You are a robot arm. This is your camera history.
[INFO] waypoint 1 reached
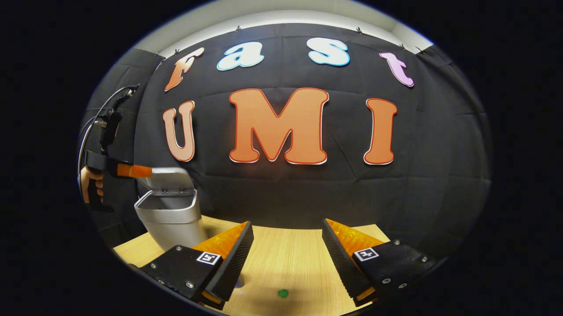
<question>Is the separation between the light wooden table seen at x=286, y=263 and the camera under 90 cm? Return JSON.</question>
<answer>{"estimate": true}</answer>
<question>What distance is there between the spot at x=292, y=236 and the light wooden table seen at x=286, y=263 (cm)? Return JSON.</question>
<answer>{"estimate_cm": 17.0}</answer>
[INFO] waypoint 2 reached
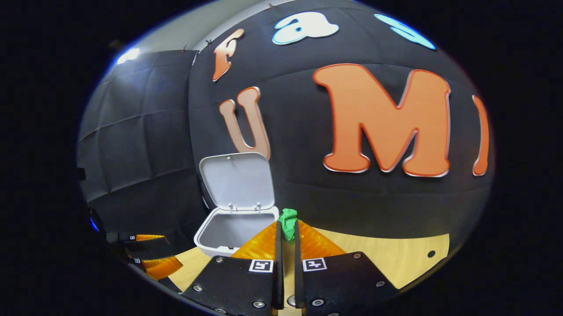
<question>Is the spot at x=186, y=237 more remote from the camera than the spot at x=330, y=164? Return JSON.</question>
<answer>{"estimate": true}</answer>
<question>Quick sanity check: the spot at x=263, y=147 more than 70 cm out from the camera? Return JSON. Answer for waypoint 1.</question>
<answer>{"estimate": false}</answer>
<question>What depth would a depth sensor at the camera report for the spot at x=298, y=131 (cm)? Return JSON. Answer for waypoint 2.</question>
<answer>{"estimate_cm": 39.7}</answer>
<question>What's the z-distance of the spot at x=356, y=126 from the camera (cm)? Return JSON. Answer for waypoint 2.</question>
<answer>{"estimate_cm": 30.3}</answer>
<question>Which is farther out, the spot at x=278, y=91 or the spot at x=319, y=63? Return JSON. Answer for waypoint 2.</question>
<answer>{"estimate": "spot at x=278, y=91"}</answer>
